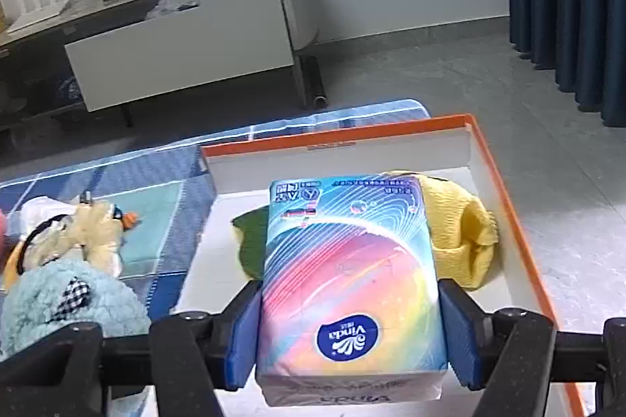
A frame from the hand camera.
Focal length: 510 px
To switch this shot from landscape to portrait, suppose you rotate it a quarter turn to the left, counterclockwise. Would the rainbow tissue pack then sit below or above the light blue pompom?
Options: below | above
above

To pass between the light blue pompom and the rainbow tissue pack without going around either, which side of the rainbow tissue pack should the fingers skim past, left or right?
Options: left | right
left

